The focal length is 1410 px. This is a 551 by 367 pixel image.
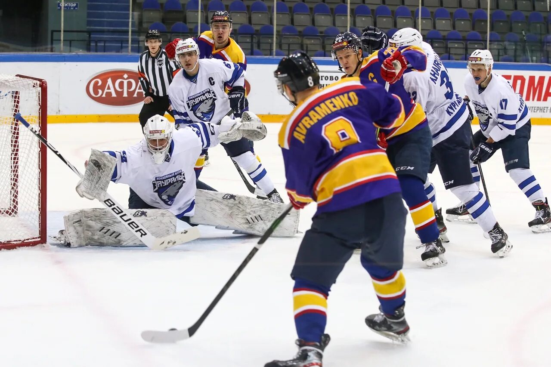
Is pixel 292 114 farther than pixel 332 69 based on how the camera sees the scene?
No

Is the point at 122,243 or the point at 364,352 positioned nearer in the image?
the point at 364,352

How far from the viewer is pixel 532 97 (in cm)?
1836

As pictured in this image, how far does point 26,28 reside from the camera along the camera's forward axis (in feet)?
52.3

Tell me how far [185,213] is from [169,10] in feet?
36.3

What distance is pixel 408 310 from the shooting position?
5.64m

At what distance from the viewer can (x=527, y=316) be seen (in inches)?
220

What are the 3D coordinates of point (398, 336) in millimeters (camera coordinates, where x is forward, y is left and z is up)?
(4891, -426, -529)

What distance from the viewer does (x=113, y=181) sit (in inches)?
280

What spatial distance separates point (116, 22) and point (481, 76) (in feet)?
30.5

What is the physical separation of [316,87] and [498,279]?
257 centimetres

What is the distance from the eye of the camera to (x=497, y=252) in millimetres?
7254

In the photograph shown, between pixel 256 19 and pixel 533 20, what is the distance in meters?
4.03

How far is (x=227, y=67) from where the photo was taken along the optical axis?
9.50 meters

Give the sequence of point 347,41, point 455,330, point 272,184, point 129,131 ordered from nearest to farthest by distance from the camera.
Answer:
point 455,330
point 347,41
point 272,184
point 129,131

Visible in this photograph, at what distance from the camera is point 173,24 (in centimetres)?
1805

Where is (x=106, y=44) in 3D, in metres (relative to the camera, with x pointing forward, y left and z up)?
(16.87, 2.02, 1.66)

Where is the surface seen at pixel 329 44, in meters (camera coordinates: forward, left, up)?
(18.44, -0.71, 1.82)

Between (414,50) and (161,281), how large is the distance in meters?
1.68

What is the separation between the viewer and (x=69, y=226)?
7.23 m

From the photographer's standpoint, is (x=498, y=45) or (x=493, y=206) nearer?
(x=493, y=206)

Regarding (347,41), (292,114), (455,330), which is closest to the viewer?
(292,114)

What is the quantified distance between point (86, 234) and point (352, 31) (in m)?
11.3
